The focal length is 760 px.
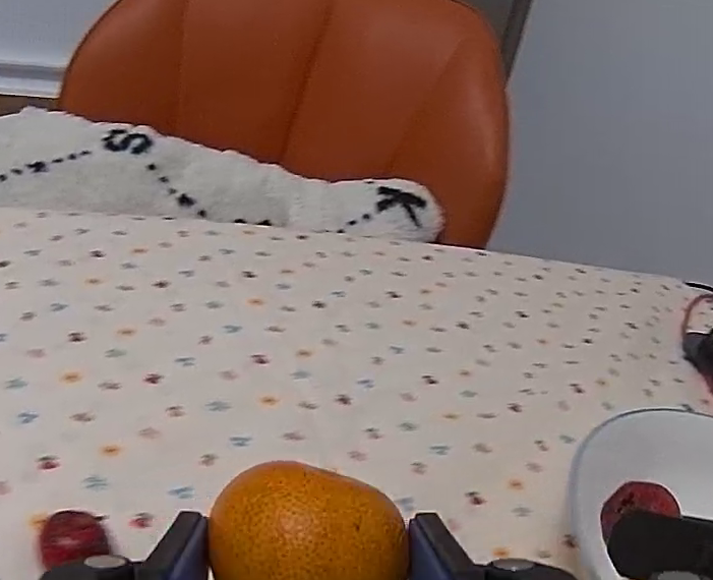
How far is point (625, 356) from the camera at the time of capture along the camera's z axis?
47.1 cm

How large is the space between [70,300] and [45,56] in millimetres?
1357

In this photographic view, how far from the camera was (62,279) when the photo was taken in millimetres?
383

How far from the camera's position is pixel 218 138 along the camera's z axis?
812 mm

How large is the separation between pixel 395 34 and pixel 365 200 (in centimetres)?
20.1

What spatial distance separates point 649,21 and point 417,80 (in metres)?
0.835

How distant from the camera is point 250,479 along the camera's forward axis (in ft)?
0.477

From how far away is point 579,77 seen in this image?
5.137 feet

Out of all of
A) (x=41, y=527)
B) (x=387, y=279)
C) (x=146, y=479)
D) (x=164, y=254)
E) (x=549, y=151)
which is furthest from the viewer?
(x=549, y=151)

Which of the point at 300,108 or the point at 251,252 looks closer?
the point at 251,252

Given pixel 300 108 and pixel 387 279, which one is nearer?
pixel 387 279

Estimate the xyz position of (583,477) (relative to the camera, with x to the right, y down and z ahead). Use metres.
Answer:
(0.089, 0.072, 0.281)

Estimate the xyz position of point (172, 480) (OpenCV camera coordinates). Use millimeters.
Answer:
(-70, 72, 276)

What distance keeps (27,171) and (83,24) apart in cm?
97.8

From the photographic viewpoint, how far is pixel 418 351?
0.410m

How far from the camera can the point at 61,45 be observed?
1503 mm

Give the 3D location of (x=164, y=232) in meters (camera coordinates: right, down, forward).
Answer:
(-0.119, -0.037, 0.460)

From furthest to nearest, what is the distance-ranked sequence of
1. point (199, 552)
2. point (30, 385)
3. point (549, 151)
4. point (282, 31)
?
point (549, 151) → point (282, 31) → point (30, 385) → point (199, 552)

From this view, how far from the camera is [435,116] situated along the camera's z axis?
764mm

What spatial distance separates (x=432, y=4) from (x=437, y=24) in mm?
33

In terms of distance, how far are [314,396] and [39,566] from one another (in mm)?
158

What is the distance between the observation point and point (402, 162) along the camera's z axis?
2.563 ft

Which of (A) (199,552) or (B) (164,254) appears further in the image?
(B) (164,254)
